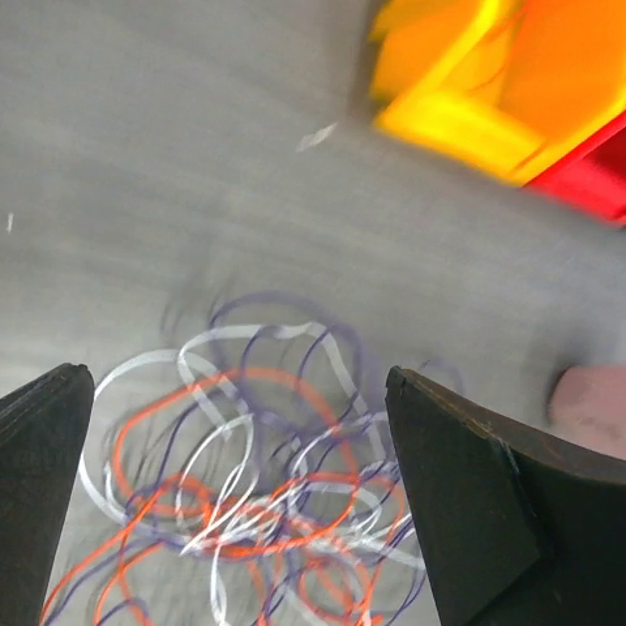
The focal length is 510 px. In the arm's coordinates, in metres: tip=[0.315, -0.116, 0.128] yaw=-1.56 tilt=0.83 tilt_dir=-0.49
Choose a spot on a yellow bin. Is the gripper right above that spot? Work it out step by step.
Yellow bin: at (492, 84)
Where the gripper would land: (131, 318)
Error right in the image: about 0.231 m
Error up in the image: about 0.134 m
Image right, in the arm's axes = (cos(yaw), sin(yaw)) = (cos(-1.56), sin(-1.56)) = (0.011, -1.000)
Image up, in the arm's axes = (-sin(yaw), cos(yaw)) = (1.000, 0.011)
Move = error right * image right + error up * image up = 0.231 * (0.011, -1.000) + 0.134 * (1.000, 0.011) = (0.137, -0.230) m
Target = tip + move = (0.315, -0.116) + (0.137, -0.230) = (0.452, -0.346) m
Length of the move = sqrt(0.137^2 + (-0.230)^2) = 0.268 m
Lined up (within 0.02 m)? 0.268 >= 0.02, so no
